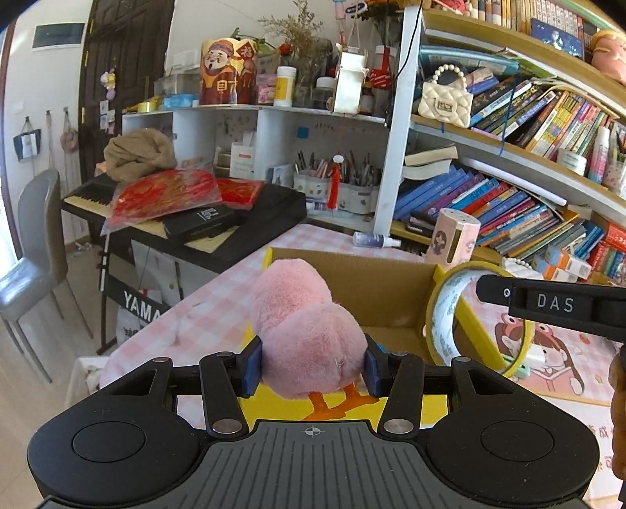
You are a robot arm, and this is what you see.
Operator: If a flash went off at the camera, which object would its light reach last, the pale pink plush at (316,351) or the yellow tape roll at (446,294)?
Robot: the yellow tape roll
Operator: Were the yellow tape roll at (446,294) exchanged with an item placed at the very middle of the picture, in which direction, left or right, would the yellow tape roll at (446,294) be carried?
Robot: left
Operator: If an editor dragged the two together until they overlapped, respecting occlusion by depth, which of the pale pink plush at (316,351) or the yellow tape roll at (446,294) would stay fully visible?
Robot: the pale pink plush
